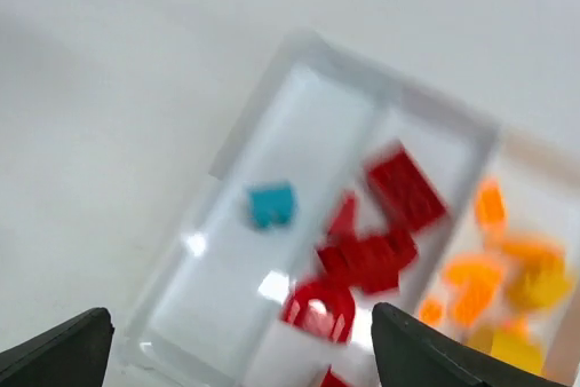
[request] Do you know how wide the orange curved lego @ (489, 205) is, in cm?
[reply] The orange curved lego @ (489, 205): about 2.3 cm.
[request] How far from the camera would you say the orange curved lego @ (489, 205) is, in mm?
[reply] The depth is 345 mm.
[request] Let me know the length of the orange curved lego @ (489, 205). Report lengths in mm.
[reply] I'd guess 38 mm.
